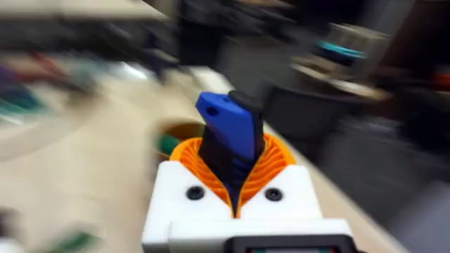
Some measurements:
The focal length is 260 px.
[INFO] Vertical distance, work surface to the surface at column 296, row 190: 355 mm
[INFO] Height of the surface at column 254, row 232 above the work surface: 356 mm
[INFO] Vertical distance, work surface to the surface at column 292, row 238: 358 mm
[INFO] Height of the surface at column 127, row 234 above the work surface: 0 mm
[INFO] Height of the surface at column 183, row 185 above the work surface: 347 mm
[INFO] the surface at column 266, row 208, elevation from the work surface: 353 mm
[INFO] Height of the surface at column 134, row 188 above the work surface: 0 mm
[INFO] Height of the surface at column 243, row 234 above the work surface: 356 mm
